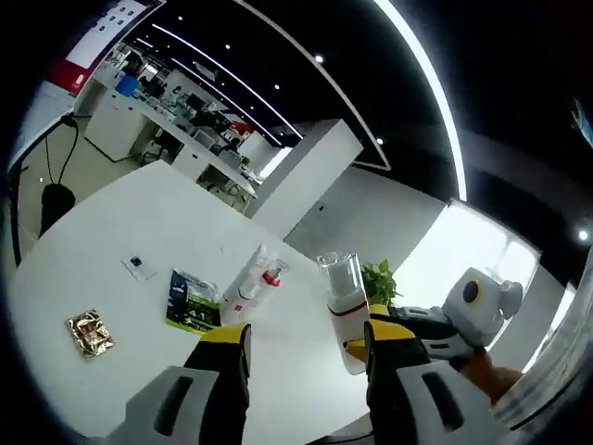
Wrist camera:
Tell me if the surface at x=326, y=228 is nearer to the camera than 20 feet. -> Yes
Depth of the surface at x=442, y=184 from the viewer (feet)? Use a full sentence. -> The distance from the camera to the surface at x=442, y=184 is 8.3 feet.
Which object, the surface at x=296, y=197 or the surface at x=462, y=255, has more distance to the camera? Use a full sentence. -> Between the surface at x=296, y=197 and the surface at x=462, y=255, the more distant from the lens is the surface at x=296, y=197.
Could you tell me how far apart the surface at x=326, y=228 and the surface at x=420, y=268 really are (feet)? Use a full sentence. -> A string stretched from the surface at x=326, y=228 to the surface at x=420, y=268 would measure 6.1 feet.
